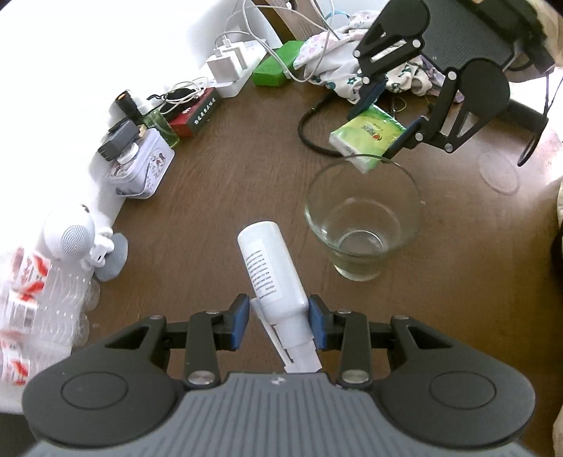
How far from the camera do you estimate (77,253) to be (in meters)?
0.278

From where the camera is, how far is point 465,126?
0.495 ft

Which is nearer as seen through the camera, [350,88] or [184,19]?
[350,88]

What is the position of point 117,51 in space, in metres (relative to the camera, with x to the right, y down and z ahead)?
(-0.280, -0.320, 0.303)

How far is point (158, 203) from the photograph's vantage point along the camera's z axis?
1.233ft

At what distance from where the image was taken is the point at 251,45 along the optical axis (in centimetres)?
49.0

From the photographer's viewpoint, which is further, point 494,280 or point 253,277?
point 494,280

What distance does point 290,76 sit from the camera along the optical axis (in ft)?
1.370

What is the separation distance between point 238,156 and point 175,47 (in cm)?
33.4

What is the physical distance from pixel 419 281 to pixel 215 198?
269 millimetres

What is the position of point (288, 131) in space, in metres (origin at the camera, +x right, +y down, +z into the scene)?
(0.013, -0.155, 0.366)

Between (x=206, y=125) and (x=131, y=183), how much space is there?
16.9 centimetres

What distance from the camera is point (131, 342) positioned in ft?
0.244

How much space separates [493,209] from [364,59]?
225mm

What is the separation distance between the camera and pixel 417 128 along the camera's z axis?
7.13 inches

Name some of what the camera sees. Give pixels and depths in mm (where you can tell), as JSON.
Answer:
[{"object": "glass cup", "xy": [362, 225]}, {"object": "brown tabletop", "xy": [225, 190], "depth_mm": 348}]

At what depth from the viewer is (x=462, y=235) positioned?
23.8cm

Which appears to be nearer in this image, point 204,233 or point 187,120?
point 204,233
